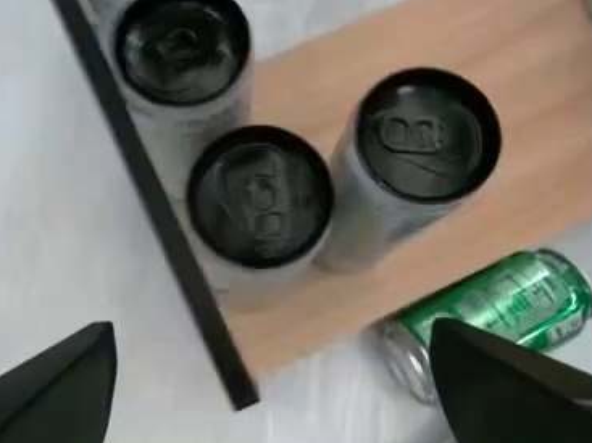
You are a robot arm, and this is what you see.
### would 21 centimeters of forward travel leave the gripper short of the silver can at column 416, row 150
no

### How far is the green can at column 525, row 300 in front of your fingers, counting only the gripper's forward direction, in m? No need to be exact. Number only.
0.19

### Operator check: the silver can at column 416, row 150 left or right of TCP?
right

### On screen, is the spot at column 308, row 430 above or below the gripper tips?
below

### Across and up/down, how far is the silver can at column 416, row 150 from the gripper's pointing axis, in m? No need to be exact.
0.06 right, 0.03 up

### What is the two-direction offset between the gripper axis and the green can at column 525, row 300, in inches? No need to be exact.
7 right, 3 down

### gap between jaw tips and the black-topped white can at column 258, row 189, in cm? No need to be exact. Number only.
9

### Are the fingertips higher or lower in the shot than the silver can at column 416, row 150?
lower

